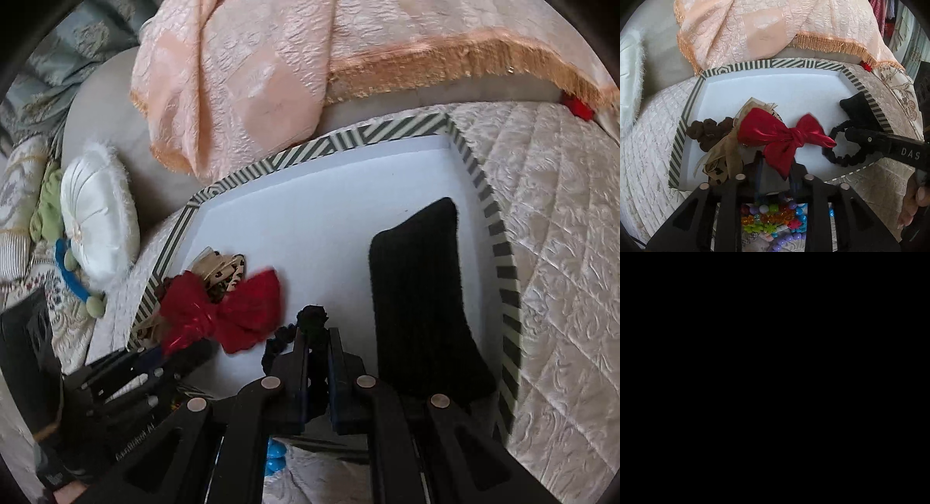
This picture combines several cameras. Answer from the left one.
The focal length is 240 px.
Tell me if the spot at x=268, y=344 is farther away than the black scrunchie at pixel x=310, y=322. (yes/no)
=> yes
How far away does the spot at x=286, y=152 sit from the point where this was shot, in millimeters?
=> 217 millimeters, roughly.
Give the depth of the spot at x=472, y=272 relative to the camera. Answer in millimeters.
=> The spot at x=472, y=272 sits about 115 millimeters away.
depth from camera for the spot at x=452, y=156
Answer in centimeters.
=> Maybe 15.3 centimeters.
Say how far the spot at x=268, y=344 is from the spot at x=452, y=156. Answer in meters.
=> That's roughly 0.197 meters.
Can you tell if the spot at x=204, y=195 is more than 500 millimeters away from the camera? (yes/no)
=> no
